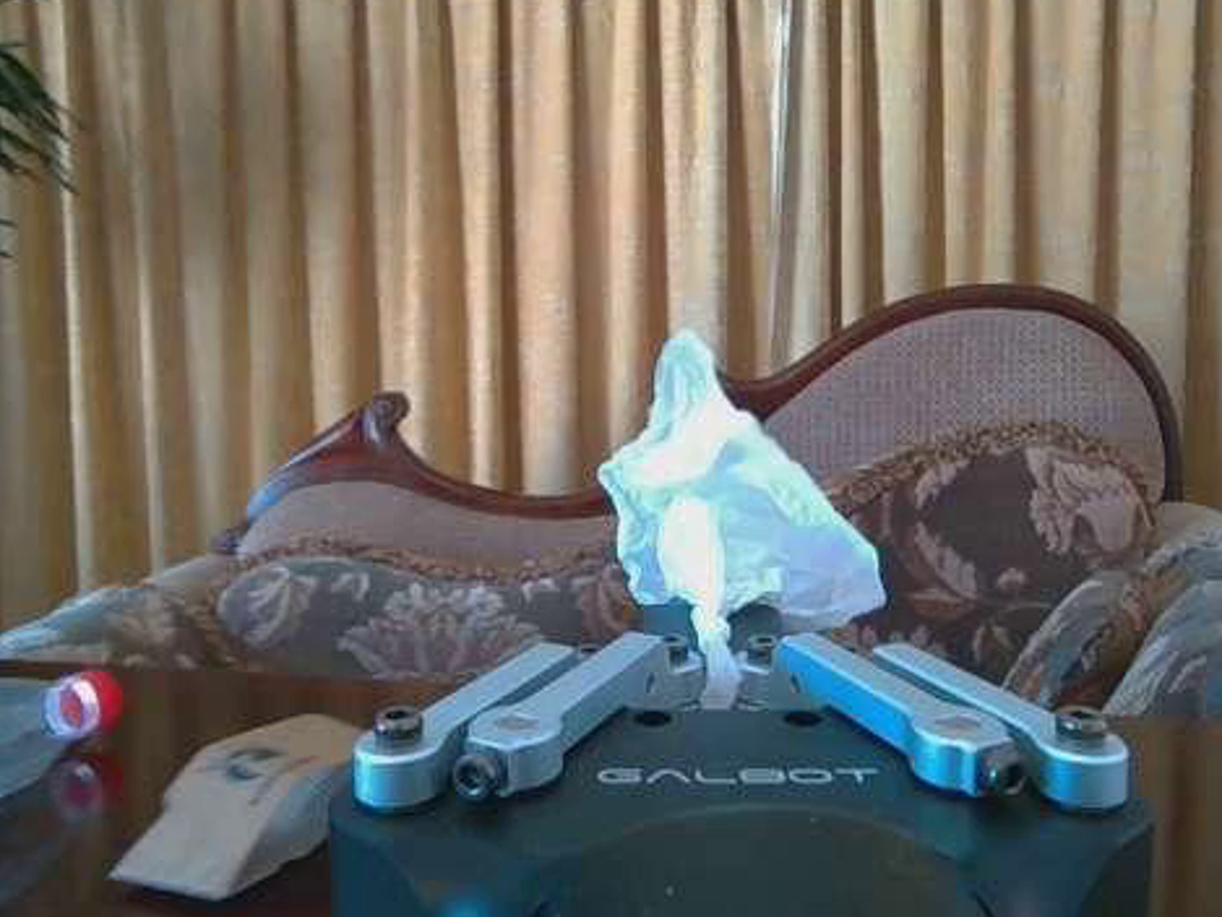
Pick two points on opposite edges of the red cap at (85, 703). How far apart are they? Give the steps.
Real size ≈ 3.8 cm
Edge pixels: (47, 715), (120, 693)
Size in the image = √((120 - 47)² + (715 - 693)²) = 76 px
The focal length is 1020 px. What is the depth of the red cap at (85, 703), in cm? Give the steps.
Depth = focal length × real size / size in the image = 1020 × 3.8 / 76 = 51.0 cm
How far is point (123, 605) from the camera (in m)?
1.543
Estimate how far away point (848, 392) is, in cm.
173.0
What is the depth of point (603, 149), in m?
2.333
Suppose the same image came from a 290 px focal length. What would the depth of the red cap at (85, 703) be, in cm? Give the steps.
Depth = focal length × real size / size in the image = 290 × 3.8 / 76 = 14.5 cm
